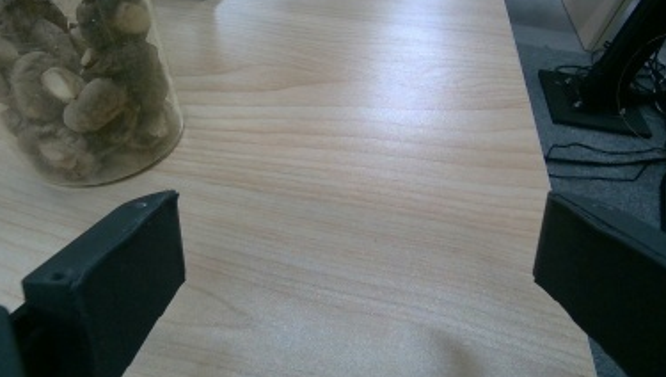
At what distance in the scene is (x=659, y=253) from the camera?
65mm

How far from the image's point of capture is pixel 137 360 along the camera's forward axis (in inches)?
4.28

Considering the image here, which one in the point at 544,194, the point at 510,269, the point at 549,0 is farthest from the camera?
the point at 549,0

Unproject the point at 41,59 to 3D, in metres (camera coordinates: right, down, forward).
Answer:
(-0.088, -0.039, 0.113)

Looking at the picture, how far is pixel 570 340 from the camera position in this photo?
122 mm

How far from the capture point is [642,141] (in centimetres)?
123.7

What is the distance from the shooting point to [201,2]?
0.815ft

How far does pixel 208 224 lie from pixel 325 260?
0.045 meters

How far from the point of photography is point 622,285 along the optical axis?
0.231 ft

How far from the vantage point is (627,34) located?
1.125m

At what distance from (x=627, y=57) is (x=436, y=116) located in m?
1.339

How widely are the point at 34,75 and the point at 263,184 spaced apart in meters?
0.082

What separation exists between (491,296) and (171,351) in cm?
10.1

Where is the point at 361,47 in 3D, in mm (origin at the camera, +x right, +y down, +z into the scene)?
(17, -83, 224)

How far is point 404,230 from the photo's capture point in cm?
14.4

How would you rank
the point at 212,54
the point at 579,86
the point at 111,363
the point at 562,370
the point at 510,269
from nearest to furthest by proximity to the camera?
the point at 111,363 → the point at 562,370 → the point at 510,269 → the point at 212,54 → the point at 579,86

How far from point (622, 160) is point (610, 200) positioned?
0.620 feet

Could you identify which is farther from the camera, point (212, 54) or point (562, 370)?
point (212, 54)

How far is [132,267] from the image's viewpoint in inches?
2.77

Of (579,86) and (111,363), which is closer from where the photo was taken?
(111,363)

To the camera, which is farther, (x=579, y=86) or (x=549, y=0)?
(x=549, y=0)

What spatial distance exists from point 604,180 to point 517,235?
120.9 cm

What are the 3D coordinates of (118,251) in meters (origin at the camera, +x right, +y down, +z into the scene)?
(-0.037, 0.011, 0.066)
